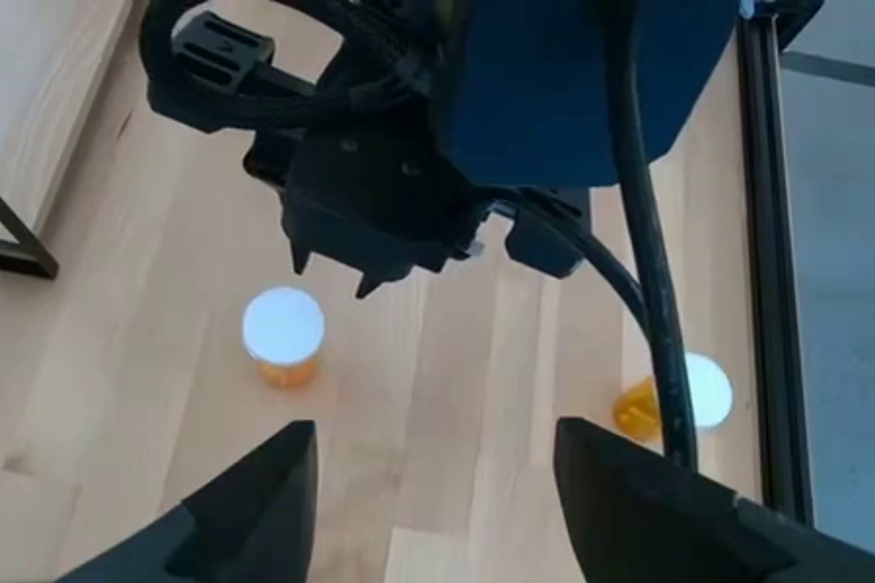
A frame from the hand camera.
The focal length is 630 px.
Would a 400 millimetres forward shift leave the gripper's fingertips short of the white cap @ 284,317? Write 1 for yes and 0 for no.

0

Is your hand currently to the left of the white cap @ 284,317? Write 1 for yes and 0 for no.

0

